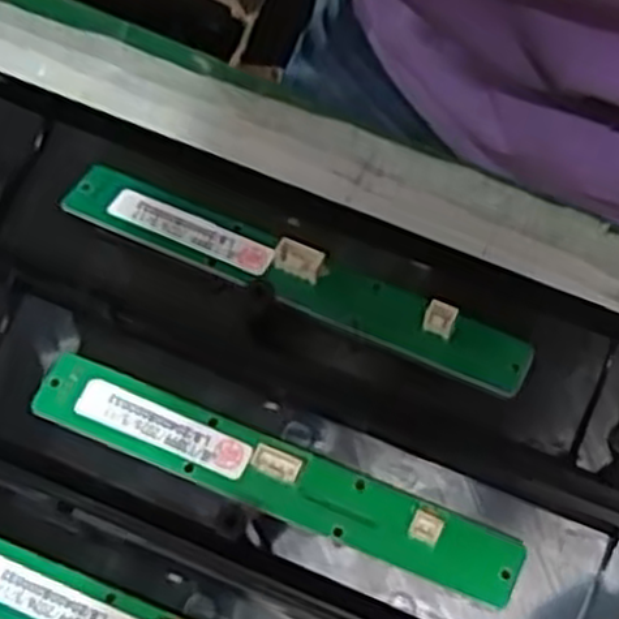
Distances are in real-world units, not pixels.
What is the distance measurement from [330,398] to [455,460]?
3.9cm

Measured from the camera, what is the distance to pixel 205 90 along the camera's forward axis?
0.31m

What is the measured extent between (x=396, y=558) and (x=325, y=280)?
78mm

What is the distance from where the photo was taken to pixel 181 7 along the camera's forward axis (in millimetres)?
971

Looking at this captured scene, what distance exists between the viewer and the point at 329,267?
0.28 meters

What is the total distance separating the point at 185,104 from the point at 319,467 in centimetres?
12.3

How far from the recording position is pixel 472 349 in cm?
26.4

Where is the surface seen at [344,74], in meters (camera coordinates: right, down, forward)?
(0.020, -0.126, 0.534)

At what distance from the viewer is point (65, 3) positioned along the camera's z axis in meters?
0.33

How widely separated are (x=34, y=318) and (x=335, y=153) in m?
0.10

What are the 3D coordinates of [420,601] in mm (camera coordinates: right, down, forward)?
(30, 78, 257)

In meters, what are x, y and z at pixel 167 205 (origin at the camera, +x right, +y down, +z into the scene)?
(-0.040, -0.030, 0.290)

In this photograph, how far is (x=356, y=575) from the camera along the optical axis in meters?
0.26

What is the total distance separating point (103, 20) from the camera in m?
0.33

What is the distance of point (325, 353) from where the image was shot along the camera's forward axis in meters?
0.28

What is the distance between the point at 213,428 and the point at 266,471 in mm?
20

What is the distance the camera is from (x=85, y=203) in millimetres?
291
